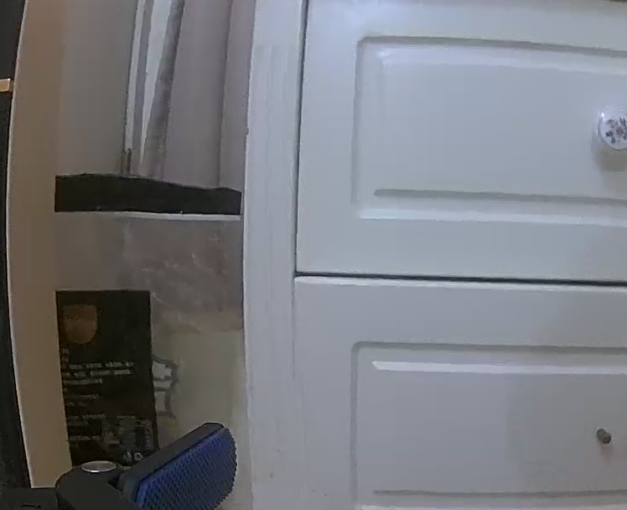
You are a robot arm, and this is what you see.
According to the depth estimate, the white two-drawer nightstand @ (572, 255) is 36.6 centimeters from the camera.
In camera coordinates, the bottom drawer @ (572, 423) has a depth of 35.8 centimeters.
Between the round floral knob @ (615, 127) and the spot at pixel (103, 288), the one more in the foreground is the round floral knob @ (615, 127).
